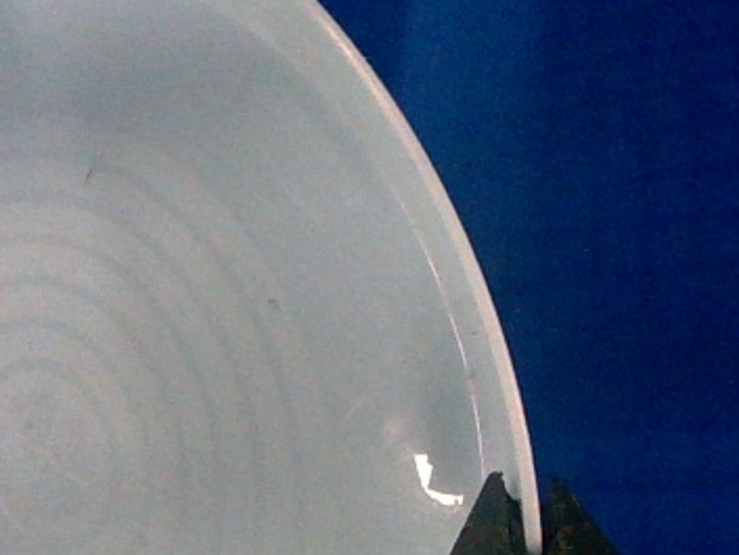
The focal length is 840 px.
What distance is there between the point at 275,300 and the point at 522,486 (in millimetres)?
47

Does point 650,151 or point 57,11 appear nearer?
point 57,11

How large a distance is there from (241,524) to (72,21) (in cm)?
7.8

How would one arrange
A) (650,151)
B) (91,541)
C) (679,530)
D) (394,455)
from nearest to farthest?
(394,455)
(91,541)
(679,530)
(650,151)

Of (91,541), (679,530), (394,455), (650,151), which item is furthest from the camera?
(650,151)

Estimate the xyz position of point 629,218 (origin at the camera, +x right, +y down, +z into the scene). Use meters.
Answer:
(0.114, -0.026, 0.363)

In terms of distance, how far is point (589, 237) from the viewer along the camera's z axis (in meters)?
0.367

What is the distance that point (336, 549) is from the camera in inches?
4.64

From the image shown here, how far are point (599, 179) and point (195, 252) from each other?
28.6 cm

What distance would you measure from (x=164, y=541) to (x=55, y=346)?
0.035 metres

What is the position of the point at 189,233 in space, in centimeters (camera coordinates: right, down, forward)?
(-2.6, -0.6, 12.7)

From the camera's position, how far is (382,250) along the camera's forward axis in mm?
105

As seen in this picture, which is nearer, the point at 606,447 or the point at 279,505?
the point at 279,505

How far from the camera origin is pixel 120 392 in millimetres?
133

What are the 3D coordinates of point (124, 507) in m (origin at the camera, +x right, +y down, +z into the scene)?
(-0.038, 0.037, 0.135)

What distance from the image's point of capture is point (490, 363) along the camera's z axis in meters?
0.092

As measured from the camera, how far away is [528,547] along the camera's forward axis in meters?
0.083

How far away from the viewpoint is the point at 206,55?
4.64 inches

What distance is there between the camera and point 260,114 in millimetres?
115

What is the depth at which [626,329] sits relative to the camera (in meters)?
0.340

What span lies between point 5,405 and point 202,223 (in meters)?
0.049
